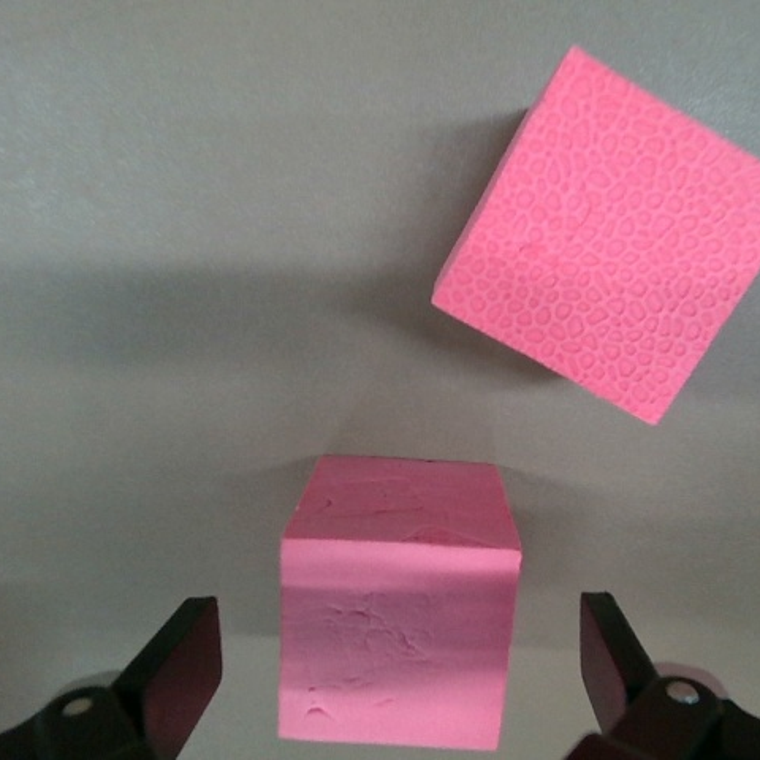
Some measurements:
Distance from the fingertips to the pink block located at (621, 230): 0.110 m.
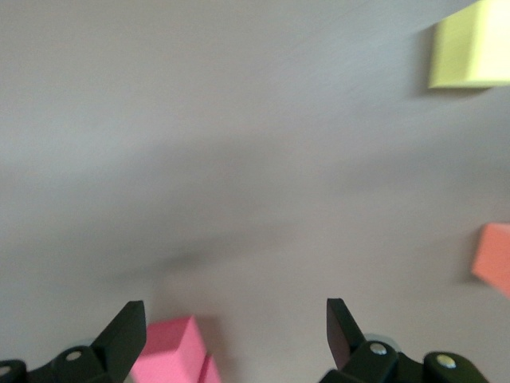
Distance from the fingertips to the orange block located at (491, 266): 0.312 m.
